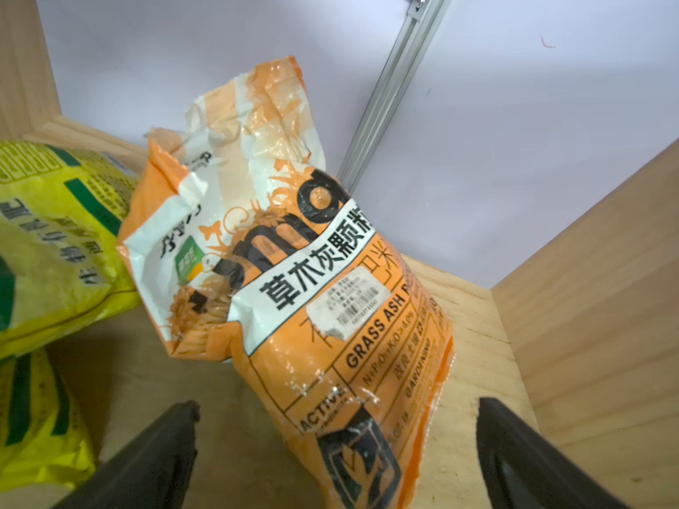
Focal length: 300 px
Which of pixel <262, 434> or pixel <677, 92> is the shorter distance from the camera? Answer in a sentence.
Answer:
It's pixel <262, 434>.
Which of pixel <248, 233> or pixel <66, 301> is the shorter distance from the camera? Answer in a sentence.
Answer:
It's pixel <66, 301>.
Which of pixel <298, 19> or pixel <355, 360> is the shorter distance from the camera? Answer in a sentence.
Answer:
It's pixel <355, 360>.
